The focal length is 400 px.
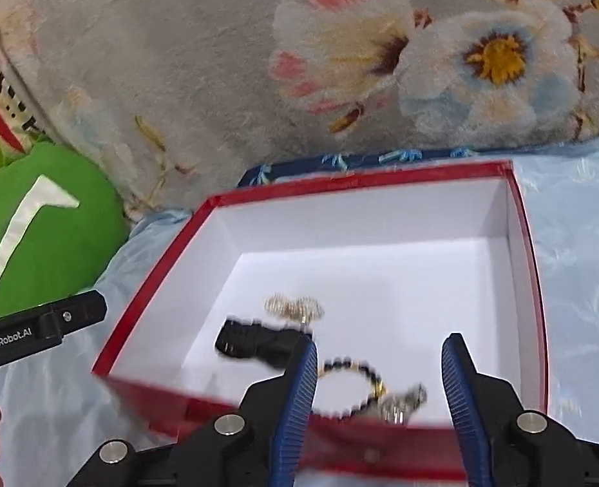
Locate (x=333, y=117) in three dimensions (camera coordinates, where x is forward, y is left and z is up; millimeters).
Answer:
(482, -38, 157)

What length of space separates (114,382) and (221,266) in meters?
0.215

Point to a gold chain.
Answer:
(295, 308)

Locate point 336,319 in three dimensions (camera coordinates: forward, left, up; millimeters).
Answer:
(367, -33, -70)

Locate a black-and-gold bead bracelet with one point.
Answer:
[355, 384]

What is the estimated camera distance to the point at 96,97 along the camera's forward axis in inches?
20.75

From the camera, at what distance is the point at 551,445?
0.060m

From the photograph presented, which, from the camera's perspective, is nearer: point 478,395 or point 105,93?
point 478,395

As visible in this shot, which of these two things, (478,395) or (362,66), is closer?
(478,395)

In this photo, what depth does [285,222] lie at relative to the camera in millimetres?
444

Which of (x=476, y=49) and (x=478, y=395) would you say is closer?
(x=478, y=395)

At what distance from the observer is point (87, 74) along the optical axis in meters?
0.497

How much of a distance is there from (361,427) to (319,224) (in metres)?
0.268

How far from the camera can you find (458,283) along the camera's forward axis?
347 mm

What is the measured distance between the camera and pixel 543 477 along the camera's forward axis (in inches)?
2.09

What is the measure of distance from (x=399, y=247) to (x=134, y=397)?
0.968ft

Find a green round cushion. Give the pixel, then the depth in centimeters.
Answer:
(42, 223), 58.7 centimeters

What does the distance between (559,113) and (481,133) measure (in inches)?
4.16

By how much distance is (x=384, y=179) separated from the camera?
371mm

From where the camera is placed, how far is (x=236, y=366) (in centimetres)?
36.4
